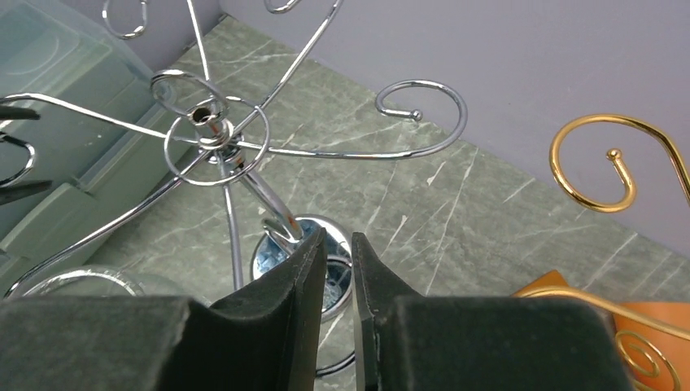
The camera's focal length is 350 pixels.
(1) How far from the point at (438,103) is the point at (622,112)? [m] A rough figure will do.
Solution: Approximately 0.23 meters
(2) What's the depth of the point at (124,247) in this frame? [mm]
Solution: Approximately 501 millimeters
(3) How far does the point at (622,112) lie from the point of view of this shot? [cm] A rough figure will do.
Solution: Approximately 37 centimeters
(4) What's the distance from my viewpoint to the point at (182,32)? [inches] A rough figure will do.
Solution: Approximately 26 inches
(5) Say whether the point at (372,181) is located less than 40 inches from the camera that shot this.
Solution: Yes
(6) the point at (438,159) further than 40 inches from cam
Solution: No
